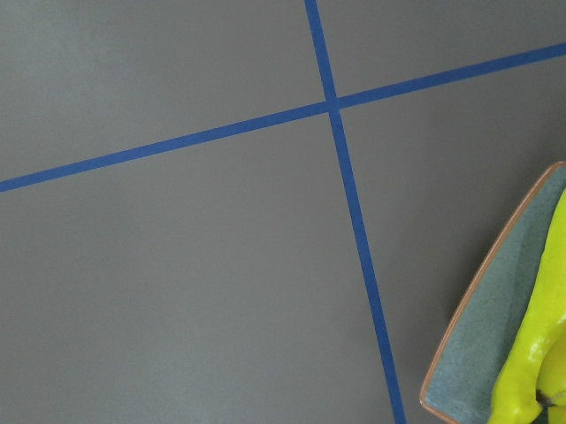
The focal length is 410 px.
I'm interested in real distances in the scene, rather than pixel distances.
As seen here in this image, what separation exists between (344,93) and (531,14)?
0.546 ft

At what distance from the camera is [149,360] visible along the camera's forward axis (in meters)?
0.40

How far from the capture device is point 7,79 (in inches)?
15.74

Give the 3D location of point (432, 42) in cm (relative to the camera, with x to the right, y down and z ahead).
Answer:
(12.9, -14.7, 35.2)

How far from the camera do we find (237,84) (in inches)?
14.72

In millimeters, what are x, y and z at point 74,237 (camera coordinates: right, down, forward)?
(-204, 23, 401)

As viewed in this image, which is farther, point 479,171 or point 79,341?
point 79,341

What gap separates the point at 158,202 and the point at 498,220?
0.31m

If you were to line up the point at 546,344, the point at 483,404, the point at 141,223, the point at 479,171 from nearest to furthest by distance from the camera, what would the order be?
the point at 546,344, the point at 483,404, the point at 479,171, the point at 141,223

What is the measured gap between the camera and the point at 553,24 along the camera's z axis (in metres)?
0.34

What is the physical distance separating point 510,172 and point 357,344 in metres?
0.20

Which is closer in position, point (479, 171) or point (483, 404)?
point (483, 404)

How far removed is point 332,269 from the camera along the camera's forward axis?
37.4 cm

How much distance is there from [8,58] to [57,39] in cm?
5.6

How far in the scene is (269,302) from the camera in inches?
15.07

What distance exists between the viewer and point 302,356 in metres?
0.38

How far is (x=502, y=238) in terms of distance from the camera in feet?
0.99

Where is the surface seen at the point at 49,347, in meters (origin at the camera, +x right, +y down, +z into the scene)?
(-0.234, 0.135, 0.411)

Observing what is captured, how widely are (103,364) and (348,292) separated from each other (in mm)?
252

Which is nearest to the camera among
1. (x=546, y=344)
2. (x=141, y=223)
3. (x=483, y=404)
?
(x=546, y=344)

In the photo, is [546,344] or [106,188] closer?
[546,344]

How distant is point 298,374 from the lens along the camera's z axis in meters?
0.38

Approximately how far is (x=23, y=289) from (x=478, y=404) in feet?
1.40
